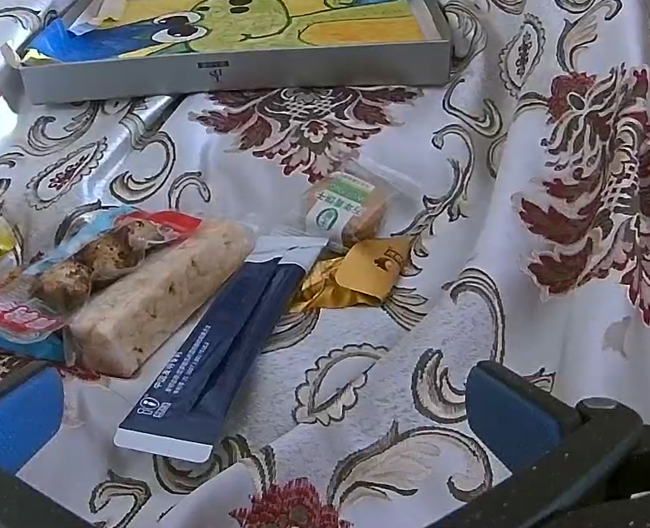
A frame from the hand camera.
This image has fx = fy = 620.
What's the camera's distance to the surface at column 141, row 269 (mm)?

323mm.

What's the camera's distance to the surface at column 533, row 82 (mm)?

397mm.

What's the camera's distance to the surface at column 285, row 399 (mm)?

271mm.

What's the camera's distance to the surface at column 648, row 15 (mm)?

363mm.

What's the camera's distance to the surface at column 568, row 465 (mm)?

74mm.

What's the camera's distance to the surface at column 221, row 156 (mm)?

422mm.

